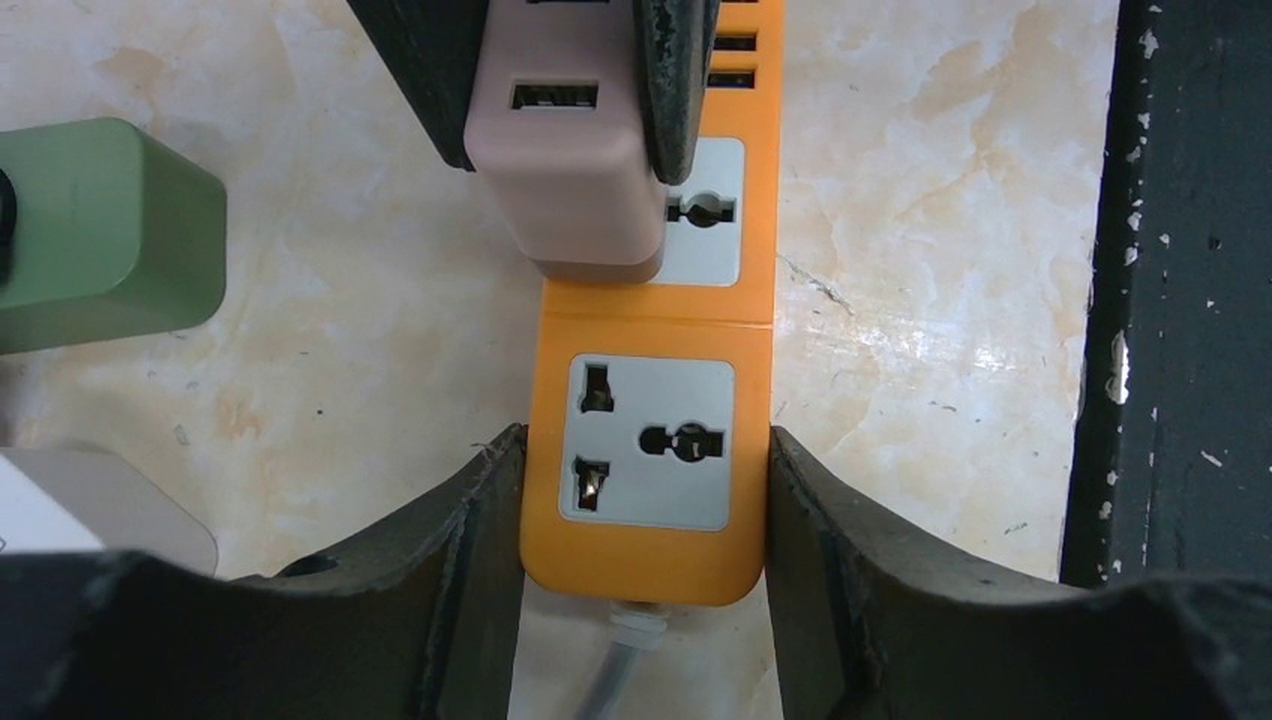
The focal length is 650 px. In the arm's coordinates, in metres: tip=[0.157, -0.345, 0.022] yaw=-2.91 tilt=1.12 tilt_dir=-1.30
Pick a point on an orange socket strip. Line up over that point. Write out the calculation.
Orange socket strip: pixel (642, 321)
Where the gripper would land: (646, 444)
Error right in the image ~ 0.001 m
Error up in the image ~ 0.022 m
Image right, in the arm's axes = (cos(yaw), sin(yaw)) = (cos(-2.91), sin(-2.91)) = (-0.973, -0.230)
Image up, in the arm's axes = (-sin(yaw), cos(yaw)) = (0.230, -0.973)
Move = error right * image right + error up * image up = 0.001 * (-0.973, -0.230) + 0.022 * (0.230, -0.973) = (0.004, -0.022) m
Goal = tip + move = (0.157, -0.345) + (0.004, -0.022) = (0.161, -0.367) m
Length of the move = sqrt(0.004**2 + (-0.022)**2) = 0.022 m
Already lined up (within 0.02 m)? 0.022 >= 0.02, so no
